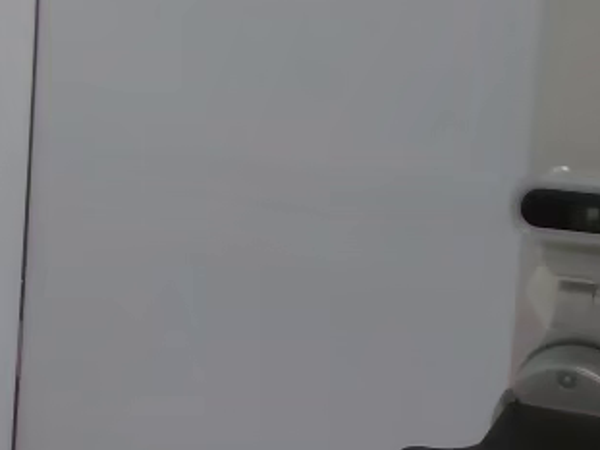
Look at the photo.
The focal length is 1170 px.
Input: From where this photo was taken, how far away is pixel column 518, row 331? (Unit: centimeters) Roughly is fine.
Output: 87 centimeters
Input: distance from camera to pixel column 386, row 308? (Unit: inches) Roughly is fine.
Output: 35 inches
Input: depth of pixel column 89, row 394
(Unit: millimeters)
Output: 914 millimeters
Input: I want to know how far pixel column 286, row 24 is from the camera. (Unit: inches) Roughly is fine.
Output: 34 inches
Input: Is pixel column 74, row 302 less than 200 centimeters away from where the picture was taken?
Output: yes
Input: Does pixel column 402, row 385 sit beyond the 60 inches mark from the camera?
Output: no
